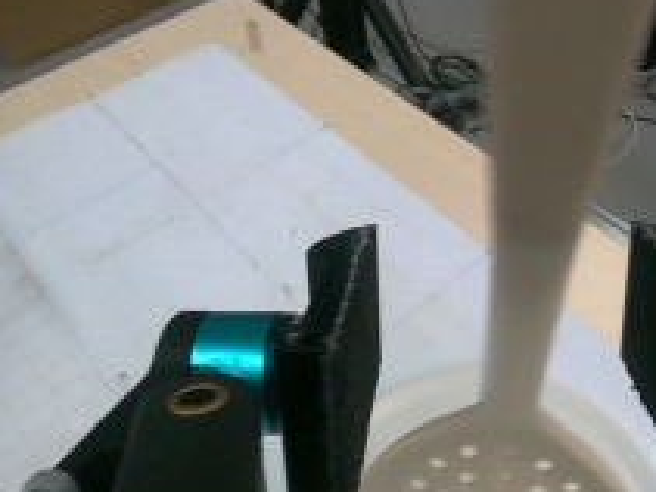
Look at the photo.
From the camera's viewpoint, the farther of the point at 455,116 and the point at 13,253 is the point at 455,116.
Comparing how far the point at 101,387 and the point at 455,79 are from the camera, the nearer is the point at 101,387.
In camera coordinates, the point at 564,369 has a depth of 16.2 in.
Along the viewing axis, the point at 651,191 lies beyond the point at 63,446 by 37.8 in.
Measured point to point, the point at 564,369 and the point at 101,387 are 11.7 in apart.
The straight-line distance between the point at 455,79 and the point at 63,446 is 57.7 in.
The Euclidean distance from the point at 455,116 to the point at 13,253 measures 45.7 in.
